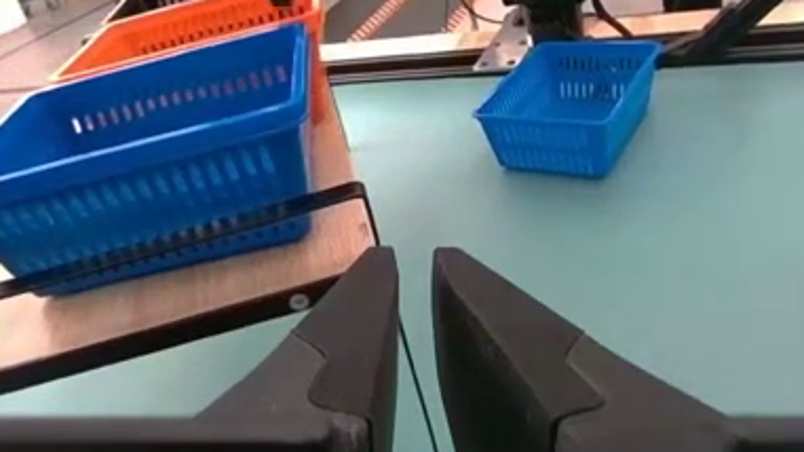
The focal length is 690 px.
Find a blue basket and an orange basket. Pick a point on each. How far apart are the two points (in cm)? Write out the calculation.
Blue basket: at (583, 136), depth ≈ 51.0 cm
Orange basket: at (226, 13), depth ≈ 47.9 cm
Gap in the image plane ≈ 27.4 cm
Depth gap = 51.0 - 47.9 = 3.1 cm
Distance = sqrt(gap in the image plane^2 + depth gap^2) = sqrt(27.4^2 + 3.1^2) = 27.6 cm
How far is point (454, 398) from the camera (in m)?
0.087
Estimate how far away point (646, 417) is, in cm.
5.7
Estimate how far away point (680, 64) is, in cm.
64.5
